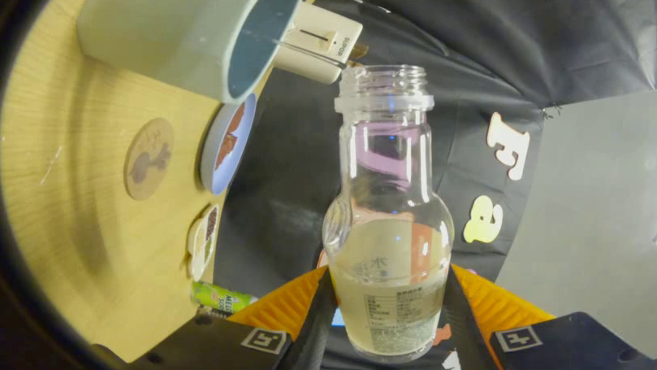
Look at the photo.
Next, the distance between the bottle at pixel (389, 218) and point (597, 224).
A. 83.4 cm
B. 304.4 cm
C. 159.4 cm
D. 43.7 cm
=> C. 159.4 cm
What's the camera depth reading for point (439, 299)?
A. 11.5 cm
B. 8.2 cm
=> A. 11.5 cm
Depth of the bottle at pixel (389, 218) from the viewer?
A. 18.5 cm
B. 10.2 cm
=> B. 10.2 cm
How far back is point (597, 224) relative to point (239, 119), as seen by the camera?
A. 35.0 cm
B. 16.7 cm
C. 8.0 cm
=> A. 35.0 cm
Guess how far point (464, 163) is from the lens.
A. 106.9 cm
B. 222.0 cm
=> A. 106.9 cm
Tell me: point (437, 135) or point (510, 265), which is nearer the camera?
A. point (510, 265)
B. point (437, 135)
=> B. point (437, 135)
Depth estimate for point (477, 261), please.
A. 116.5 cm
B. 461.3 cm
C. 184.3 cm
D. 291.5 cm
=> A. 116.5 cm
